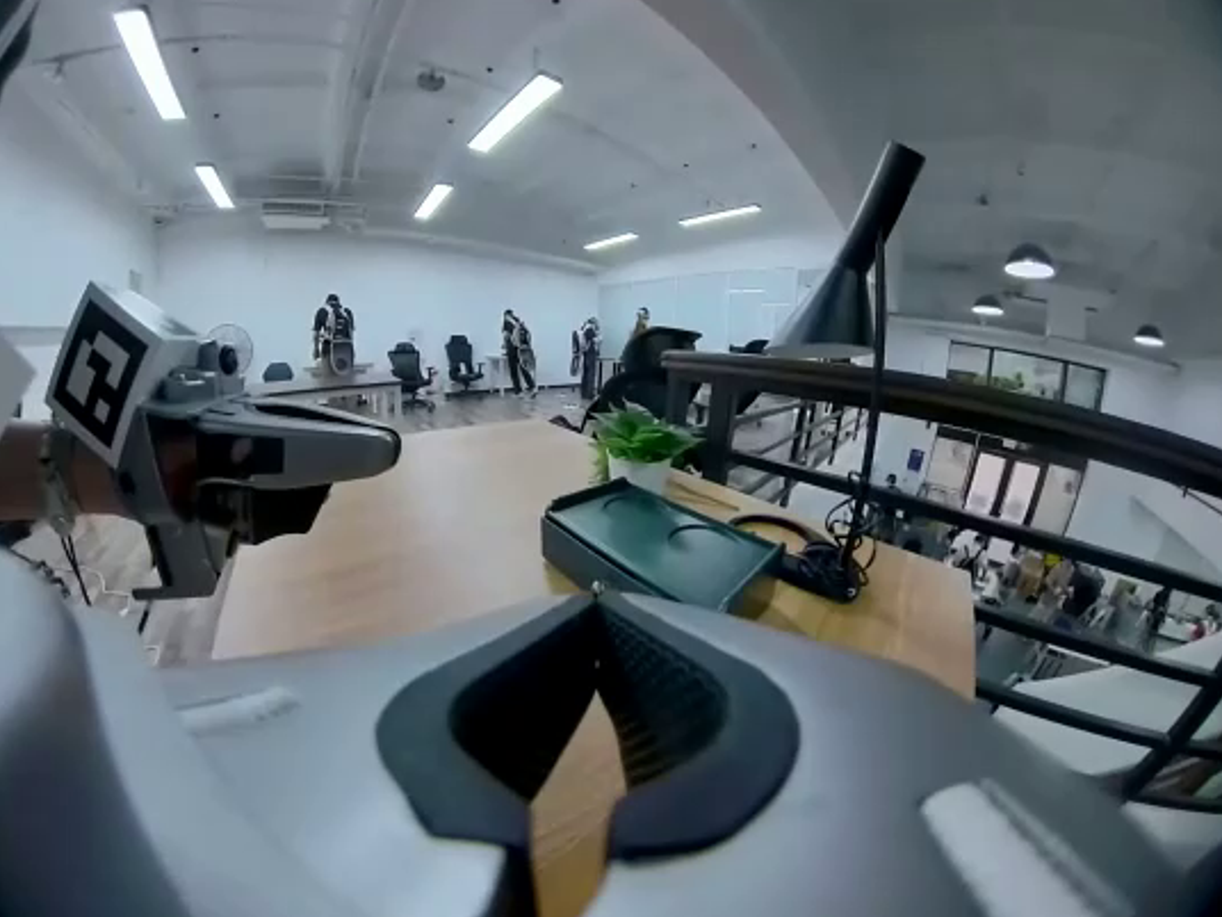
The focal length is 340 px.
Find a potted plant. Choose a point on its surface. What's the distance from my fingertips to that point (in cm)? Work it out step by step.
Where the fingertips would meet: pixel (575, 586), depth ≈ 10.7 cm
Potted plant: pixel (634, 448), depth ≈ 51.8 cm
Ahead = object depth - fingertip depth = 51.8 - 10.7 = 41.1 cm
Right of the fingertips ≈ 6.4 cm
Down from the fingertips ≈ -1.6 cm
Total distance = √(ahead² + right² + down²) = √(41.1² + 6.4² + (-1.6)²) = 41.6 cm
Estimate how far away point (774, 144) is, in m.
3.243
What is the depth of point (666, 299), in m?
5.704
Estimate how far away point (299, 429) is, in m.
0.139
